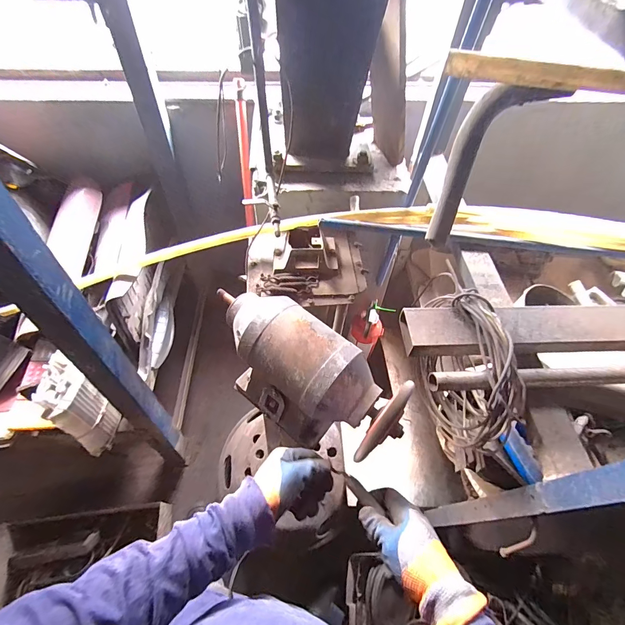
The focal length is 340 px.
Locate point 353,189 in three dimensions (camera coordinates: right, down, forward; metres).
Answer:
(0.127, -0.379, 1.062)

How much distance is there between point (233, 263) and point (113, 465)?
111.3 centimetres

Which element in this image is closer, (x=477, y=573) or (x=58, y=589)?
(x=58, y=589)

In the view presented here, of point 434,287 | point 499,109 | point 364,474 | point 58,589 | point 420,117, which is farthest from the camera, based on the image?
point 434,287

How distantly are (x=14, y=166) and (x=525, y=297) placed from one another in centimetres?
200.6

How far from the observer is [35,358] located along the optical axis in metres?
1.20

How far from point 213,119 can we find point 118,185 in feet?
1.54

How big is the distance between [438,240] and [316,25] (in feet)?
1.65

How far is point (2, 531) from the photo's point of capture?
3.760 feet

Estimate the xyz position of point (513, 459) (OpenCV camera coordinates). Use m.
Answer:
(0.583, 0.427, 1.000)

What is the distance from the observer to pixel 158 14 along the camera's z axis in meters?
1.10

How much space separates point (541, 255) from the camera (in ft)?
5.38

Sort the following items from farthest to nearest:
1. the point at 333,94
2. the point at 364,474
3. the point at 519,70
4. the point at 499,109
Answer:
the point at 364,474, the point at 333,94, the point at 499,109, the point at 519,70

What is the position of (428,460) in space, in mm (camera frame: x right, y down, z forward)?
(473, 603, 1398)

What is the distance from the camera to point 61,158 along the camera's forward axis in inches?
53.17

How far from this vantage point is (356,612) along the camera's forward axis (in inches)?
43.17

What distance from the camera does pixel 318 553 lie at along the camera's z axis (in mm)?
1177

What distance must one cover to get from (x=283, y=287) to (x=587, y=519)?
1373mm

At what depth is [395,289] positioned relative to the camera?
185.8 centimetres

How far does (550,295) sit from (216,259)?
5.016 ft

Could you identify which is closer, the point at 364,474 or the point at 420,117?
the point at 420,117

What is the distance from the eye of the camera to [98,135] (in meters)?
1.34

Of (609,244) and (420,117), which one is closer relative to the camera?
(609,244)
